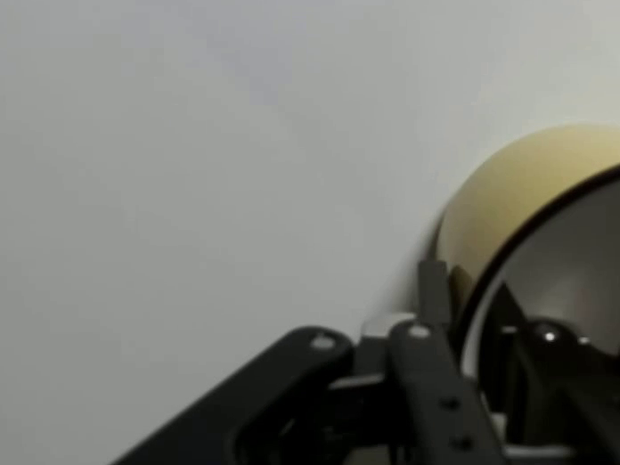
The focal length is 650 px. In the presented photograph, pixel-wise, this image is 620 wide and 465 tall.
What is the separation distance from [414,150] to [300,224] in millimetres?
44

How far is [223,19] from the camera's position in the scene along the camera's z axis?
0.647 ft

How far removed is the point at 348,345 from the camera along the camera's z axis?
0.121m

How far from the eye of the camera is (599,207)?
0.644 feet

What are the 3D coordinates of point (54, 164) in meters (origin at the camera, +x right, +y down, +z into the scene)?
(-0.082, -0.022, 0.214)

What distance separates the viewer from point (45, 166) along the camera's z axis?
214 mm

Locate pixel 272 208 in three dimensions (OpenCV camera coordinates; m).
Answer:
(-0.012, -0.008, 0.212)

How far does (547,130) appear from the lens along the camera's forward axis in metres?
0.198

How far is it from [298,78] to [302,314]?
78 mm

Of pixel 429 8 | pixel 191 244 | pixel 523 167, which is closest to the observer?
pixel 523 167

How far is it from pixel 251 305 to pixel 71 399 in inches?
3.01

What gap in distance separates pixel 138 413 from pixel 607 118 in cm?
18.8

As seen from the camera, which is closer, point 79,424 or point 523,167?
point 523,167

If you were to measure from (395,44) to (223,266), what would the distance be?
0.297ft

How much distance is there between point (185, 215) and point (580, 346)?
13.3 centimetres

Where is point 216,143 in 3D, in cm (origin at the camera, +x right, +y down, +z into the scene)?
(-2.9, -2.8, 20.8)

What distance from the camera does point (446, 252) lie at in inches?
7.25

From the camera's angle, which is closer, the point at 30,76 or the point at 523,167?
the point at 523,167

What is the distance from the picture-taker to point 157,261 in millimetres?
221

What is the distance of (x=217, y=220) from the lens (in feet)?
0.705

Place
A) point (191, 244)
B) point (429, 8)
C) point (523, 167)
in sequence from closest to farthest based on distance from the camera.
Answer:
point (523, 167) < point (429, 8) < point (191, 244)

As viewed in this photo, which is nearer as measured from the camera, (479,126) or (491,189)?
(491,189)

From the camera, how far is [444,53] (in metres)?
0.195
